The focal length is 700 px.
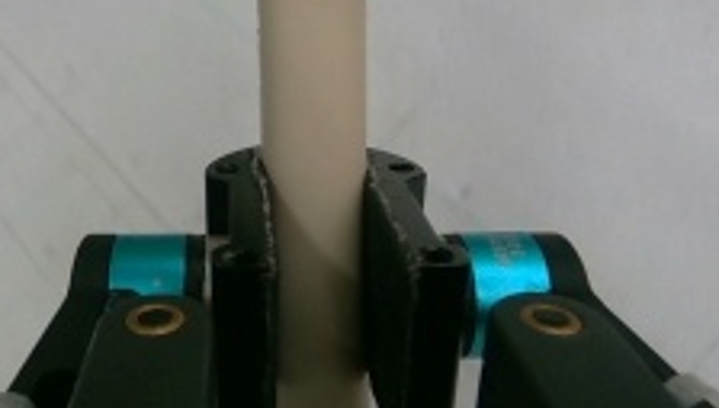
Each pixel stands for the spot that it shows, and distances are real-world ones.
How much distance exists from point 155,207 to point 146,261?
9.2 cm

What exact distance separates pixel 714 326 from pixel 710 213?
0.02 metres

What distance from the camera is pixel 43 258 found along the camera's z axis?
166 mm

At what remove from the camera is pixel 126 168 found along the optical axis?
0.17 metres

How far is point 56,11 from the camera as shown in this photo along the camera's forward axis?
0.20 metres

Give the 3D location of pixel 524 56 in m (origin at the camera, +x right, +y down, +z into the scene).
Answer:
(0.039, -0.036, 0.175)

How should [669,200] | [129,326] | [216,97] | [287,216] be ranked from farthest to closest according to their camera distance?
1. [216,97]
2. [669,200]
3. [287,216]
4. [129,326]

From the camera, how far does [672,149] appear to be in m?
0.16

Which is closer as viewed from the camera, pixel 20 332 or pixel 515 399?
pixel 515 399

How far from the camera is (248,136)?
174mm

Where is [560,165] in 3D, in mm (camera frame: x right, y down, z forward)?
(43, -9, 163)

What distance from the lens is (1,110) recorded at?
18.5 cm

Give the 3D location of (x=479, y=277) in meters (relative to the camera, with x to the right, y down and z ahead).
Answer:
(0.013, 0.008, 0.081)

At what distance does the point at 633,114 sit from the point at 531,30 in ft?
0.10

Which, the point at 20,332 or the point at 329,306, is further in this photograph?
the point at 20,332

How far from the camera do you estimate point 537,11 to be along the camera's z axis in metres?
0.18

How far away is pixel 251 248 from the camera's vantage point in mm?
79

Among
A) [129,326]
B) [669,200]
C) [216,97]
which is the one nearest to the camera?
[129,326]

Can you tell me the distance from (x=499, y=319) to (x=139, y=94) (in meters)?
0.14

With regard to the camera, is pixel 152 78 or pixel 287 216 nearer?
pixel 287 216

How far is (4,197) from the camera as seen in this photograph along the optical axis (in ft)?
0.57

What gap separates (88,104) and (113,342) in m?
0.14

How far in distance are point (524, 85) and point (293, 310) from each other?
100 mm
